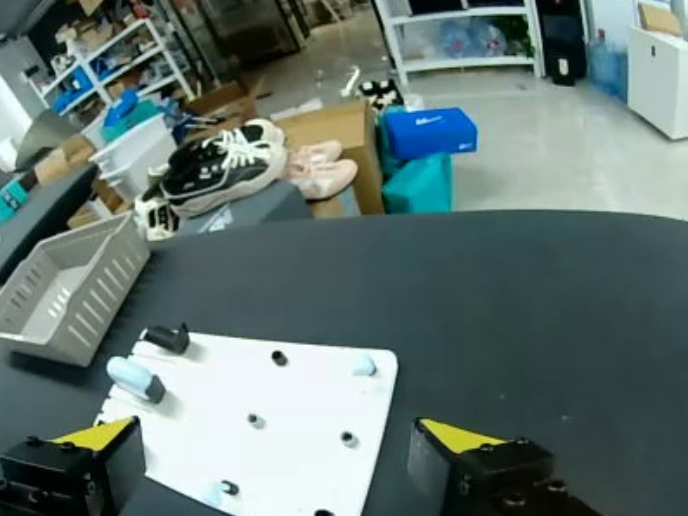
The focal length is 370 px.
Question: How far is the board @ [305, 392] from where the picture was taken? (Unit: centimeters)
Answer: 28 centimeters.

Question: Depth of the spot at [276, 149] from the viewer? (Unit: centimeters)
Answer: 80 centimeters.

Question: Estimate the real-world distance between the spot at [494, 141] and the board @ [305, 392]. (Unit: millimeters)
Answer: 1995 millimeters.

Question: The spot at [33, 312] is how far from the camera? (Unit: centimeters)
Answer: 54 centimeters.

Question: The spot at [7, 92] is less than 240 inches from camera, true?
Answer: Yes.

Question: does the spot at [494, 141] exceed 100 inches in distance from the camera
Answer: No.

